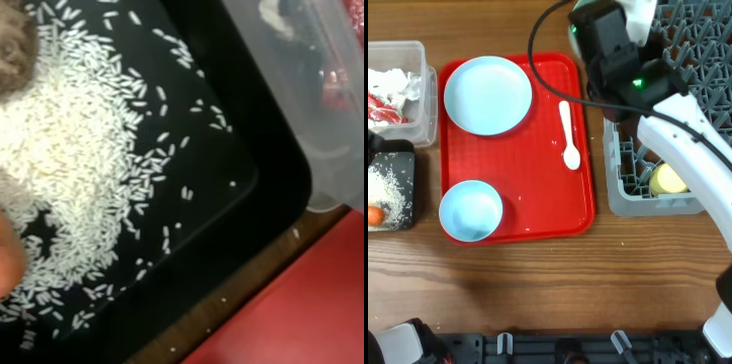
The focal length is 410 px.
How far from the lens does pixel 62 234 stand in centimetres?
21.2

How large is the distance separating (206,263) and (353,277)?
0.125m

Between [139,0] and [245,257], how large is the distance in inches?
5.34

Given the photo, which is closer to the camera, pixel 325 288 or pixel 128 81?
pixel 128 81

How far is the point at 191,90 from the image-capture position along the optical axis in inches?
8.55

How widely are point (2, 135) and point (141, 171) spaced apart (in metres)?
0.068

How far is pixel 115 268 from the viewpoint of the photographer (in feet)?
0.739

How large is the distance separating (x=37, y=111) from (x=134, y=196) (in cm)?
6.4

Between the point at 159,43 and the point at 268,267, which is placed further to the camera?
the point at 268,267

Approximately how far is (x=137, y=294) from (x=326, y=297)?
0.136 metres

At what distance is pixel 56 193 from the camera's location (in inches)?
8.12

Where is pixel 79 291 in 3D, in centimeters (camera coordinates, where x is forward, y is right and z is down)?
(22.1, -5.6, 5.9)

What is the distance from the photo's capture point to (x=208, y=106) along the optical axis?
22.2 cm

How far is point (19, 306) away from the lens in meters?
0.214

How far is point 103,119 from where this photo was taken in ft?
0.677

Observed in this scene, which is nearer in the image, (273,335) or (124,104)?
(124,104)

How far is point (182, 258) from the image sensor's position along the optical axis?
22.9cm

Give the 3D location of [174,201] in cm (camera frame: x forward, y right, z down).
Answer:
(22.8, -0.4, 1.1)

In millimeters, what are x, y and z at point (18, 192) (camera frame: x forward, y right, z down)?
(200, -79, 5)

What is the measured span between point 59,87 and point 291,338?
0.709 ft

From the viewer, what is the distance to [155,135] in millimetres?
217
